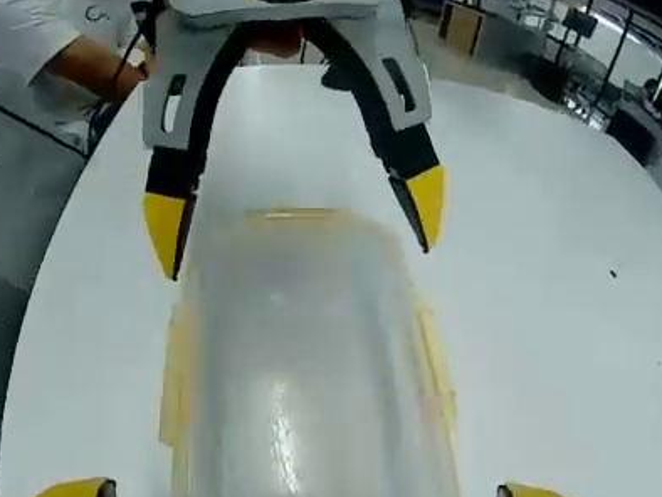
Depth estimate for the spot at (x=474, y=430), please. (Unit: inches) Answer in JSON.
Answer: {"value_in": 7.5}
How far does the spot at (x=457, y=47) lie from the point of view of this shot, in inches? Answer in JSON.
Answer: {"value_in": 151.8}
What's the distance between the spot at (x=425, y=225) and the spot at (x=414, y=183), in inches? Answer in JSON.
Answer: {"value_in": 0.9}
what depth is the spot at (x=452, y=249) at
(Unit: inches) Answer in JSON.
Answer: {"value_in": 11.6}
